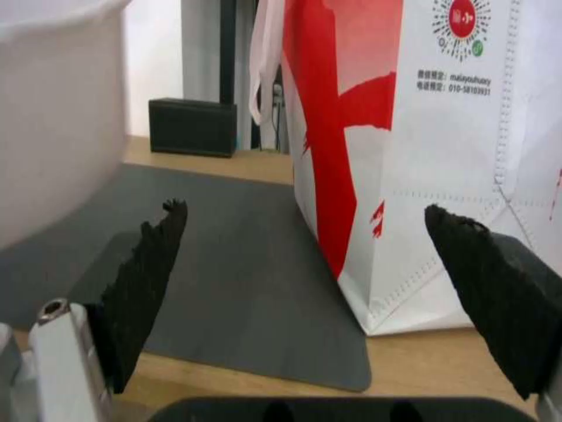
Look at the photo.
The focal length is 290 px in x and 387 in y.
| depth to the surface at <507, 149> (inches) | 8.7 |
| depth to the surface at <509, 37> (inches) | 8.1 |
| depth to the surface at <398, 20> (inches) | 7.9 |
| depth to the surface at <258, 331> (inches) | 10.7 |
